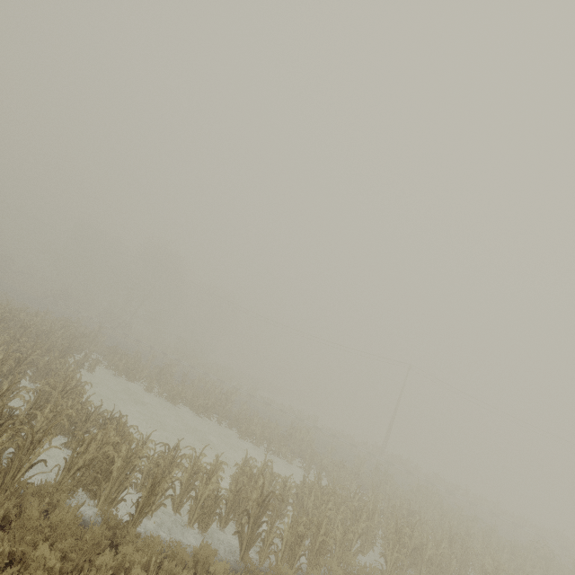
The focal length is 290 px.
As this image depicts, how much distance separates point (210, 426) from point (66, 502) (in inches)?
579

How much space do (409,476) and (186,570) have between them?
32856 mm

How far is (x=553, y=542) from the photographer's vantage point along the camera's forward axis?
85.8ft

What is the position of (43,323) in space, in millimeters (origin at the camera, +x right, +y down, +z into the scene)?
(-16690, 2490, 19672)

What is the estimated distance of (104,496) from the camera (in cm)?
734

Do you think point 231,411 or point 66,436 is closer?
point 66,436

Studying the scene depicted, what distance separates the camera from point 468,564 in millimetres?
12547

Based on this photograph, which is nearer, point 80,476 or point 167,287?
point 80,476

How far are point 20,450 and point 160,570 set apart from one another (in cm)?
396

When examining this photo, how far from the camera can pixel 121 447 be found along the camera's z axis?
27.3ft

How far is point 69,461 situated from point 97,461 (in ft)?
3.20

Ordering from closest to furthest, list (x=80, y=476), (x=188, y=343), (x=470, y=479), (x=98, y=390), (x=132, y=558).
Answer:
1. (x=132, y=558)
2. (x=80, y=476)
3. (x=98, y=390)
4. (x=188, y=343)
5. (x=470, y=479)

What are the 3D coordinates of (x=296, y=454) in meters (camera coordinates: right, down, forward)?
(0.61, 11.84, 20.42)

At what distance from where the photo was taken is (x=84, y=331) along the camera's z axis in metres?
25.2

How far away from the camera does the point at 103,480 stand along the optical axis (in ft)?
25.5

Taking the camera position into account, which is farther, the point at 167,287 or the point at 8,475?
the point at 167,287

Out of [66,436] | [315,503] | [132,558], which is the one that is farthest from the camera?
[315,503]
